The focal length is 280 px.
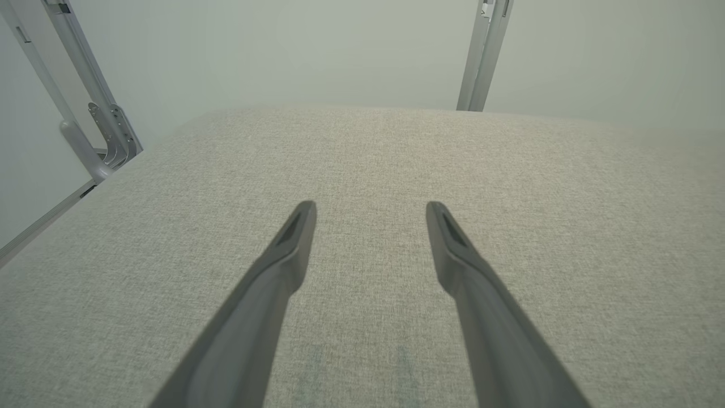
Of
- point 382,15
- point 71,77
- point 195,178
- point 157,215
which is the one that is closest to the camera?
point 157,215

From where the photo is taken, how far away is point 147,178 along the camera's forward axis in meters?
0.287

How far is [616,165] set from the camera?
29.2 centimetres

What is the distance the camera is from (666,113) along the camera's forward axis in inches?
27.10

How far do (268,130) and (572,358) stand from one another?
0.367 metres

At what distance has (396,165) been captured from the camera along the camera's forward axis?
0.288m

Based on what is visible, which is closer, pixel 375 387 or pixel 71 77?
pixel 375 387

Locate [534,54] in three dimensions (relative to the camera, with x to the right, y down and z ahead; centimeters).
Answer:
(40.3, -32.5, 64.2)

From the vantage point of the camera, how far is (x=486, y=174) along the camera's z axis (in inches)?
10.84

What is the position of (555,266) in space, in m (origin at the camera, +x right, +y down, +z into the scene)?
(0.137, 0.053, 0.194)

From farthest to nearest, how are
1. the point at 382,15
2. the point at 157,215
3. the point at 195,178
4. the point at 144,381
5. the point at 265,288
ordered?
1. the point at 382,15
2. the point at 195,178
3. the point at 157,215
4. the point at 144,381
5. the point at 265,288

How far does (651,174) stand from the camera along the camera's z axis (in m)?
0.281

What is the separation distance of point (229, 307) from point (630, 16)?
2.930 feet

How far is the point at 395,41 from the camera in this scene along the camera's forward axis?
643mm

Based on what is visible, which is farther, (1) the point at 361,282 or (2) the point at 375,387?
(1) the point at 361,282

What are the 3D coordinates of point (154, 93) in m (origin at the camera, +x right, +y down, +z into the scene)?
(-0.585, -0.278, 0.759)

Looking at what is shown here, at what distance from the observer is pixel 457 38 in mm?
628

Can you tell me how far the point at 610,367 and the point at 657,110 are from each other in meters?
0.885

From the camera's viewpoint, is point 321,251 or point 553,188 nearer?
point 321,251

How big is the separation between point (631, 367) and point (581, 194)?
0.151 m

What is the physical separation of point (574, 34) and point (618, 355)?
718 mm

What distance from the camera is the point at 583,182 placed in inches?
10.47

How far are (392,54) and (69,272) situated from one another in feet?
2.209
